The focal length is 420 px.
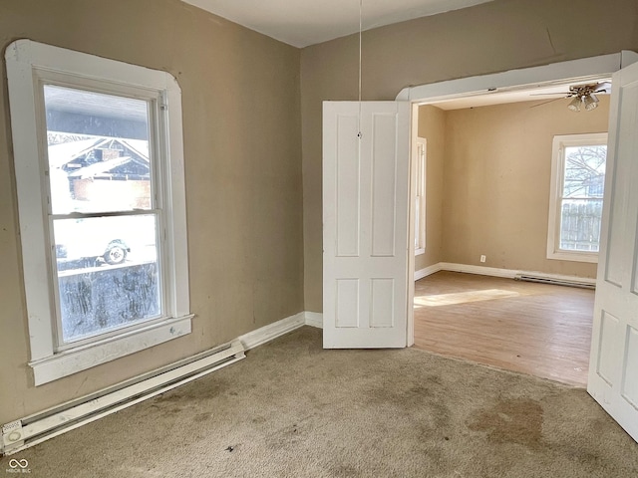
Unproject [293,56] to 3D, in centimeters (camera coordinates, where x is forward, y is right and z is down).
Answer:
(411, -25, -178)

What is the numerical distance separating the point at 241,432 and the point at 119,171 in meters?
1.86

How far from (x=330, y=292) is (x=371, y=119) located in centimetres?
153

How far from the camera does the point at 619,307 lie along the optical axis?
256cm

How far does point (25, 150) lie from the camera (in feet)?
7.65

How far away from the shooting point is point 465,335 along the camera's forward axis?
4145 millimetres

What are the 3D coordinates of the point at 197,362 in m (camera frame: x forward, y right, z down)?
(3.28, -0.94, 0.96)

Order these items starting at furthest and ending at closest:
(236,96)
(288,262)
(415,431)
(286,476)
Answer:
(288,262)
(236,96)
(415,431)
(286,476)

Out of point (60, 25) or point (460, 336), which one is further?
point (460, 336)

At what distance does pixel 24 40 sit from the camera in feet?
7.52

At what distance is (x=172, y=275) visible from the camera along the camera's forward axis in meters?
3.15

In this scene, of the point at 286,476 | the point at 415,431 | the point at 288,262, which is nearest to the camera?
the point at 286,476

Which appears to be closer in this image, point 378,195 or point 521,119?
point 378,195

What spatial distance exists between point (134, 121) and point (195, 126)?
1.53 ft

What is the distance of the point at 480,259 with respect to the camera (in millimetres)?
7086

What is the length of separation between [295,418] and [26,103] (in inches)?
94.1

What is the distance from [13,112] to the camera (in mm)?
2275

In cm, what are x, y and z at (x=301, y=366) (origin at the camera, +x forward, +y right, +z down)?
(339, -14, 103)

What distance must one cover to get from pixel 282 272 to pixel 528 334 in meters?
2.51

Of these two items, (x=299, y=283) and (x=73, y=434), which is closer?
(x=73, y=434)

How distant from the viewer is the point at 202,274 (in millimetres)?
3381

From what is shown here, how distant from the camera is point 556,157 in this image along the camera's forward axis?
20.5ft

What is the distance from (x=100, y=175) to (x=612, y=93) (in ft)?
11.0
